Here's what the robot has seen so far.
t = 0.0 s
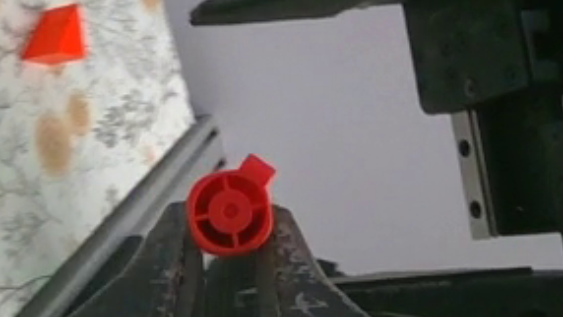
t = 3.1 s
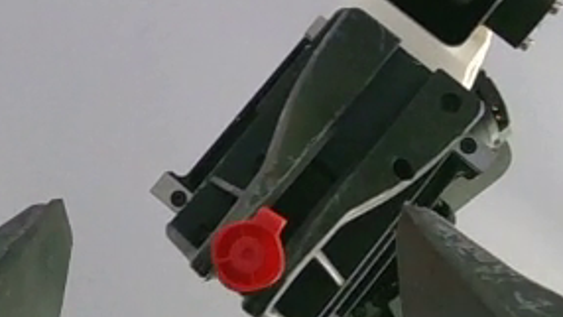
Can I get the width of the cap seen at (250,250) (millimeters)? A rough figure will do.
~18 mm
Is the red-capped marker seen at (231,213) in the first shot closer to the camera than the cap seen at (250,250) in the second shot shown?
yes
